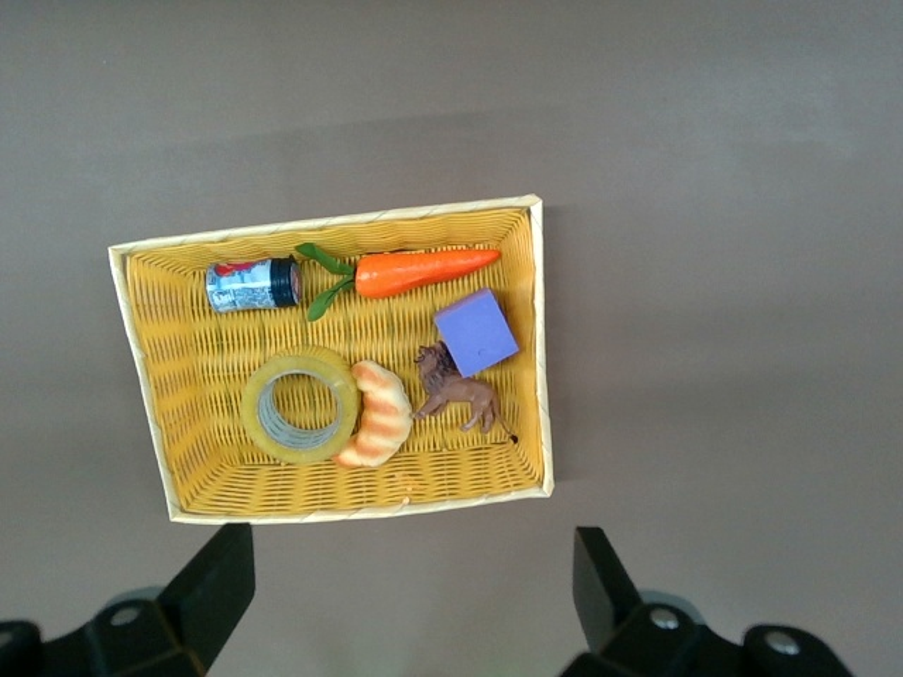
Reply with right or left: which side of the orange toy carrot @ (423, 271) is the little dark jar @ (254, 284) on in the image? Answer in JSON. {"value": "left"}
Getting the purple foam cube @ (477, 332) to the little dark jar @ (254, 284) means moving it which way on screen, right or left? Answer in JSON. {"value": "left"}
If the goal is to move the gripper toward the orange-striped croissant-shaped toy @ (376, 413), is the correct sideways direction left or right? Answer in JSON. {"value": "left"}
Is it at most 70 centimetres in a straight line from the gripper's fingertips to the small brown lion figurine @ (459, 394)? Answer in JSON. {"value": true}
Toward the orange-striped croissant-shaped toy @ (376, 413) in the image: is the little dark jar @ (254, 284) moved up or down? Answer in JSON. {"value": "down"}
